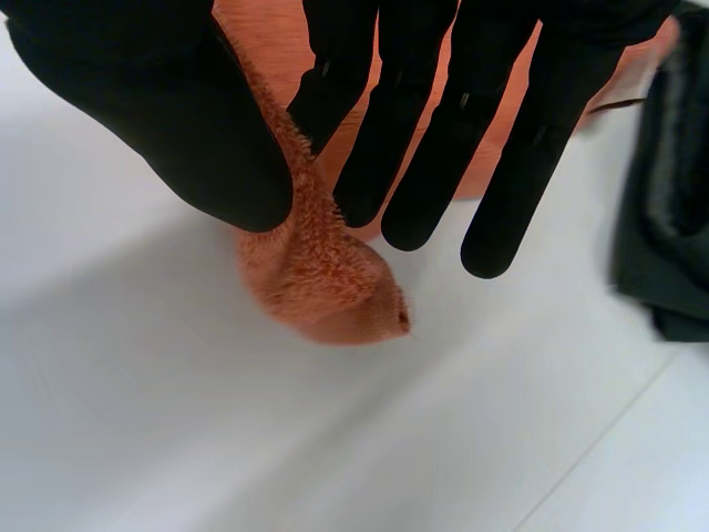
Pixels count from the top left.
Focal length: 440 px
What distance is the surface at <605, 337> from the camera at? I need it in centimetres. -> The depth is 25.2 cm.
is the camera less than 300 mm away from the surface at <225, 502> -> yes
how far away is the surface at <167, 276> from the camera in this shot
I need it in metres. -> It's about 0.191 m away.
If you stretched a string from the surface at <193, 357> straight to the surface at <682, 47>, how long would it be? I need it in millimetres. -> About 390 mm, straight-line.
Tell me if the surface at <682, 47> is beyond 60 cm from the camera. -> no
